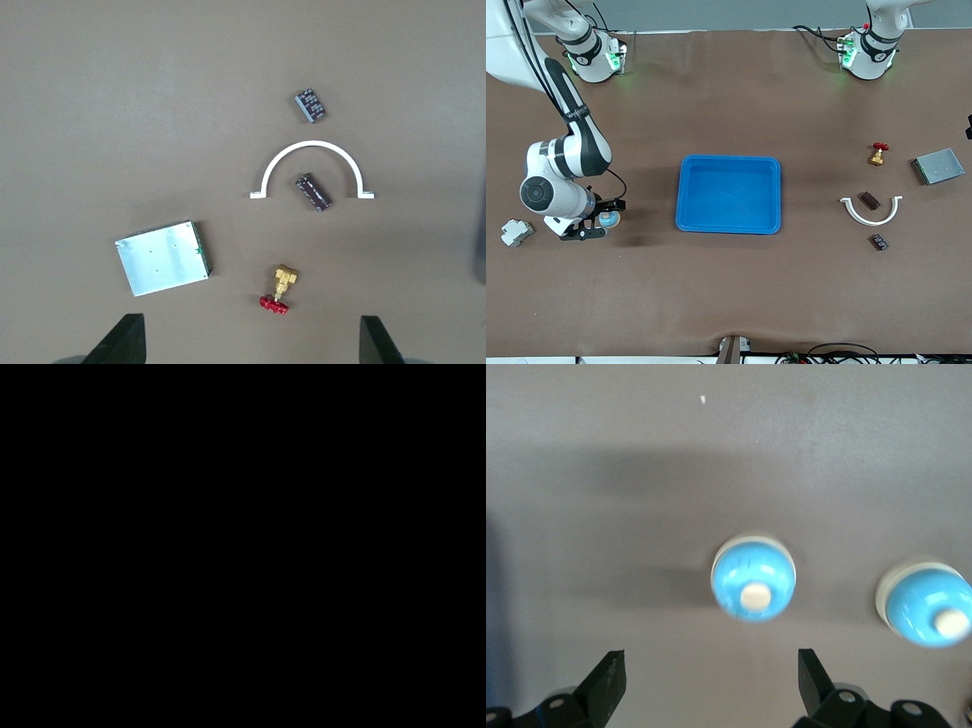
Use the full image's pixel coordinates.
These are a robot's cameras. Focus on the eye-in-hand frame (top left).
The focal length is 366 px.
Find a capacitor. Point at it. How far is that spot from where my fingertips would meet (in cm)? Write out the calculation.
Where the fingertips would meet: pixel (252, 335), depth: about 16.4 cm
Capacitor: pixel (313, 194), depth: about 58.3 cm
Ahead = object depth - fingertip depth = 58.3 - 16.4 = 41.9 cm
Right of the fingertips: about 7.1 cm
Down from the fingertips: about -6.8 cm
Straight-line distance = sqrt(ahead^2 + right^2 + down^2) = sqrt(41.9^2 + 7.1^2 + (-6.8)^2) = 43.0 cm
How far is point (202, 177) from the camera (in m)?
0.605
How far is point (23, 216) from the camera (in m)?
0.619
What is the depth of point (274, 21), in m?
0.565
